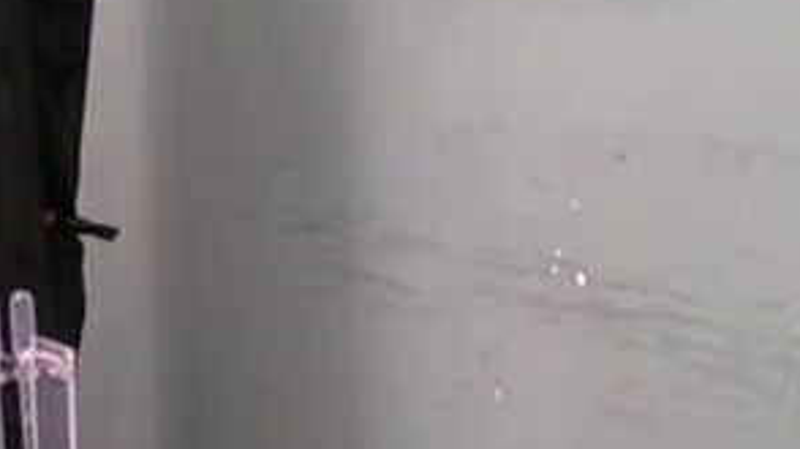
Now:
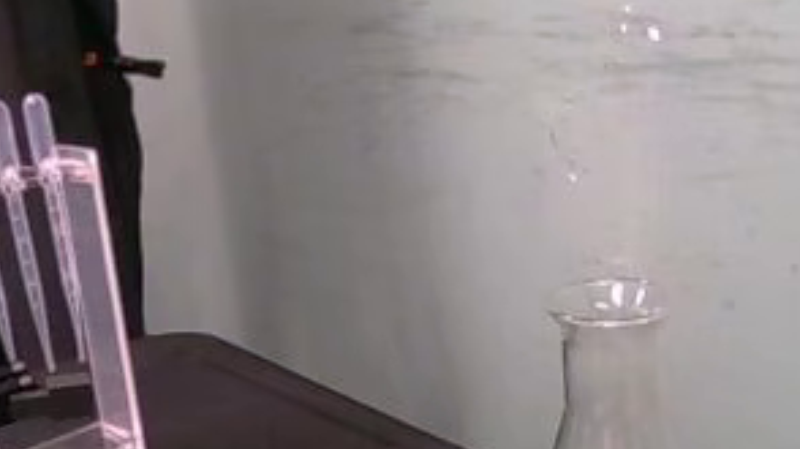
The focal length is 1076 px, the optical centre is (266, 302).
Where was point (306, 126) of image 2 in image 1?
[248, 306]
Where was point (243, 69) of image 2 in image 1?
[193, 243]
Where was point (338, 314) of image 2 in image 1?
out of view
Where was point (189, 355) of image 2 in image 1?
out of view
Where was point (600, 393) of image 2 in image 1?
out of view
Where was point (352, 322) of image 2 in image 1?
out of view
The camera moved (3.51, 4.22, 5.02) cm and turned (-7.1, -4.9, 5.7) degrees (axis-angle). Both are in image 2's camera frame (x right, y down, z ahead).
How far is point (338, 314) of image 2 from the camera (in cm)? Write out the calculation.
Match in image 1: out of view, so can't triangulate
Depth ≈ 122.1 cm
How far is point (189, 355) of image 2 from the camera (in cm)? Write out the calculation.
Match in image 1: out of view, so can't triangulate
Depth ≈ 83.4 cm
